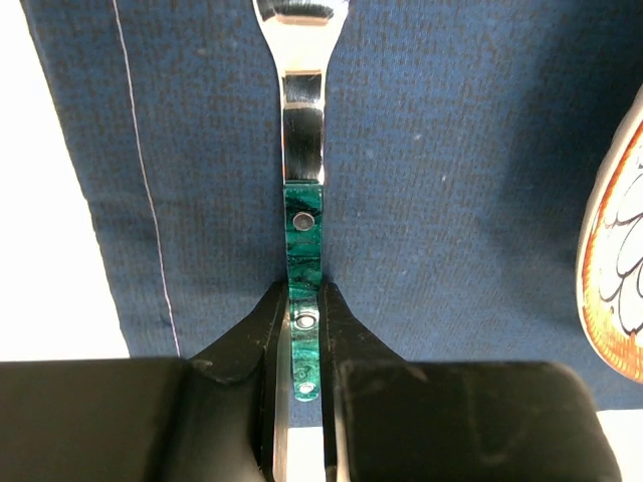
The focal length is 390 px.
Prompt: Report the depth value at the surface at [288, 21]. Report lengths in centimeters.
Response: 9.4 cm or so.

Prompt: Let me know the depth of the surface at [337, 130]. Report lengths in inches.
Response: The surface at [337, 130] sits about 4.4 in away.

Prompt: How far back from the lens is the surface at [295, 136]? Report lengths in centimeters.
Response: I'd estimate 11.0 cm.

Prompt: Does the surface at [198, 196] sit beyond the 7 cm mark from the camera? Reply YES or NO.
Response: YES.

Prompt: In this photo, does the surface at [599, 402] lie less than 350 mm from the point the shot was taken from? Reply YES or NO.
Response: YES.

